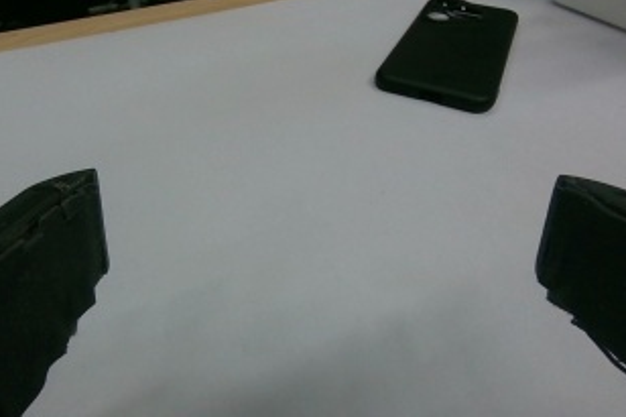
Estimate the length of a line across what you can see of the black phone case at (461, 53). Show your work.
Physical size ≈ 7.3 cm
Opposite edges: (402, 39), (504, 64)
Apparent size = √((504 - 402)² + (64 - 39)²) = 105 px
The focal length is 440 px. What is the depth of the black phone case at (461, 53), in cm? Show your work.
Depth = focal length · physical size / apparent size = 440 · 7.3 / 105 = 30.6 cm
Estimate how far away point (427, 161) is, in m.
0.242
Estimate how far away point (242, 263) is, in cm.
19.2
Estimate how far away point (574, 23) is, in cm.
37.8
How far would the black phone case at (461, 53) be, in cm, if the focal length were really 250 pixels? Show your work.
Depth = focal length · physical size / apparent size = 250 · 7.3 / 105 = 17.4 cm
